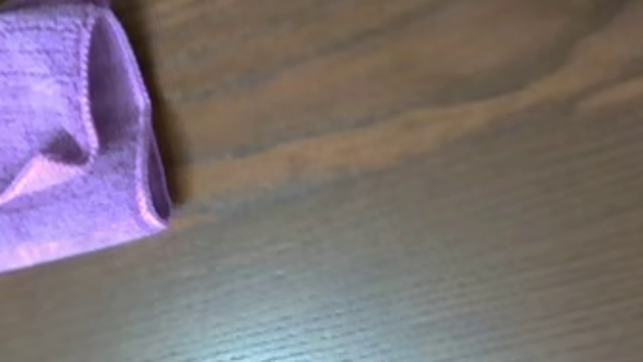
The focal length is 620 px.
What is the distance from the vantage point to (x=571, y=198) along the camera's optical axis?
225 millimetres

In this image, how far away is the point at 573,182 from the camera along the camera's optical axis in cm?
22.5

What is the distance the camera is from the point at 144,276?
0.828 feet

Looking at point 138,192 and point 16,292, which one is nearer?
point 138,192

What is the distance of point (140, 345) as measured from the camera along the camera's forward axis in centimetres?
25.5

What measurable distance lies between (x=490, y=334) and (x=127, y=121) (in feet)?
0.527

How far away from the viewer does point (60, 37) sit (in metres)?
0.236

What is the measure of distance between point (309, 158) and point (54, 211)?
0.108 m

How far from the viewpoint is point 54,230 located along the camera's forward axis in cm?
24.9

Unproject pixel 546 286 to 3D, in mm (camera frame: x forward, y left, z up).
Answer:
(229, -81, -38)

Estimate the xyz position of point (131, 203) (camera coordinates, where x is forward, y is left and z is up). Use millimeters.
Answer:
(242, 76, -9)

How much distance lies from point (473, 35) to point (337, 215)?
0.081 m

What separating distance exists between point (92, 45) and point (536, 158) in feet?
0.555

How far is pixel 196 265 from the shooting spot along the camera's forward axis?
0.815 feet

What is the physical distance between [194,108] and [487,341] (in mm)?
143

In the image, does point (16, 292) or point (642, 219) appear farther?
point (16, 292)

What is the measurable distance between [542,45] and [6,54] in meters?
0.201

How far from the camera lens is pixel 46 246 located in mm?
250

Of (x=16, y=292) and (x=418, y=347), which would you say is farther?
(x=16, y=292)

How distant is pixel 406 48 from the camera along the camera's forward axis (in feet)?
0.755

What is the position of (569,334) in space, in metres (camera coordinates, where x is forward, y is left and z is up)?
(0.229, -0.089, -0.056)
